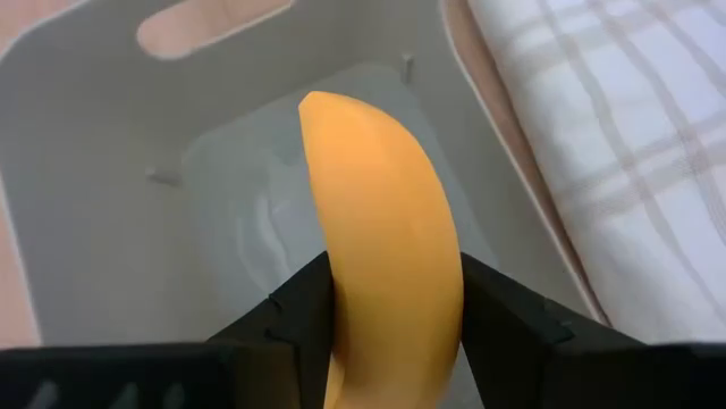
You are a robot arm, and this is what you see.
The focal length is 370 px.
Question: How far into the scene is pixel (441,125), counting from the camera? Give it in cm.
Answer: 16 cm

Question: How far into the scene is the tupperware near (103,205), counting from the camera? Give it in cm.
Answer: 13 cm

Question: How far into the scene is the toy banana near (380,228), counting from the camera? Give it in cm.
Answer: 8 cm

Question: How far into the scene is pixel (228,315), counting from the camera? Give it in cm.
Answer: 17 cm

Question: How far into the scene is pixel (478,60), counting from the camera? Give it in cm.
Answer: 17 cm

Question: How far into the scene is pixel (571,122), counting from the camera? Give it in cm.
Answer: 14 cm

